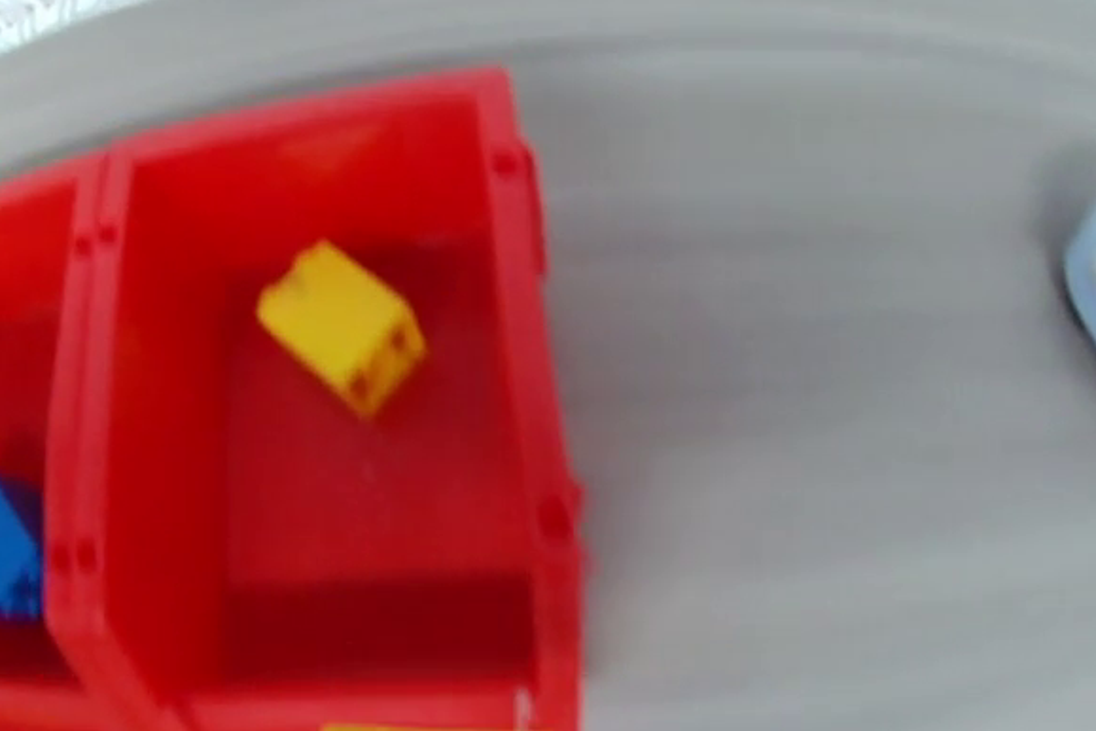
**Assess: is the yellow brick at (330, 311) too wide for a finger spread of 0.06 meters?**
No

**Tell me which way the yellow brick at (330, 311) should move sideways to be centred in the frame.**
Right

